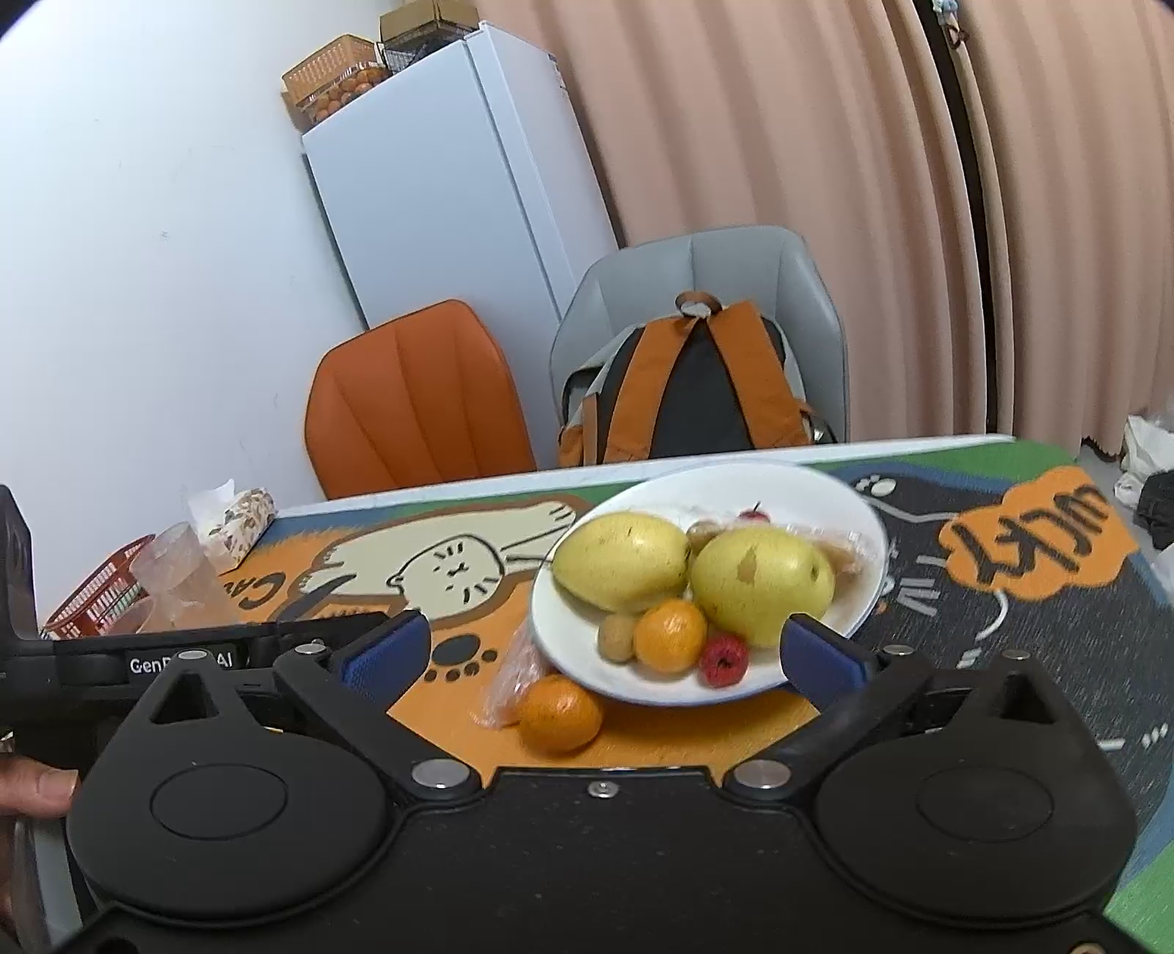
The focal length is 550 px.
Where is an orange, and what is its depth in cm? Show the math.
Pixel: (670, 634)
Edges: (653, 669), (688, 600)
Span in pixels = sqrt((688 - 653)**2 + (669 - 600)**2) = 77 px
Real span ~ 3.9 cm
Distance from the camera = focal length * real span / span in pixels = 550 * 3.9 / 77 = 27.9 cm
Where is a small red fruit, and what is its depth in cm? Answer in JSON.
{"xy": [723, 660], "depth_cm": 25.5}
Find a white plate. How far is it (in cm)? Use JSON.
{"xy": [797, 494], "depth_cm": 34.1}
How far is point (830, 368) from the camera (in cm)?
66.7
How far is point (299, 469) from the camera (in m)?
1.026
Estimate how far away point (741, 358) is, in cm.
67.9
